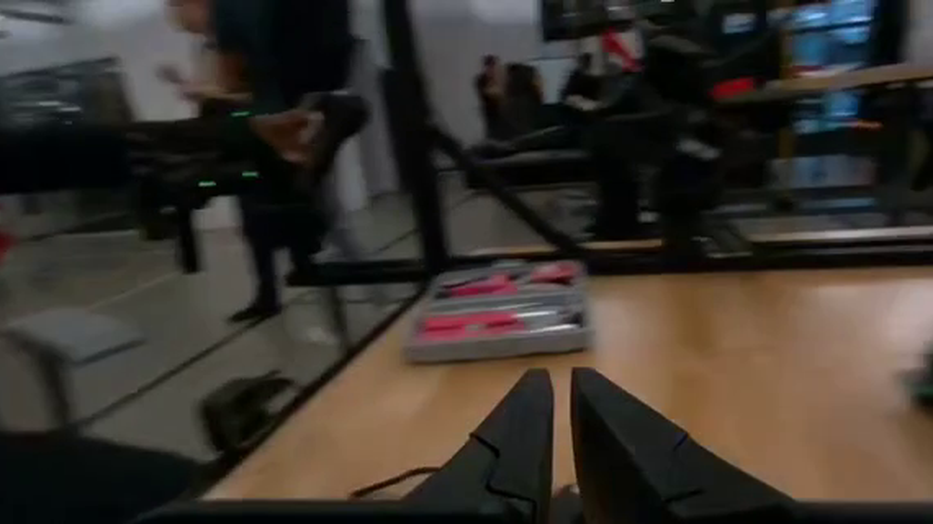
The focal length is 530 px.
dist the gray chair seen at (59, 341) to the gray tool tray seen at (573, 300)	29 inches
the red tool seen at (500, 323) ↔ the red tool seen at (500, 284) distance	5 inches
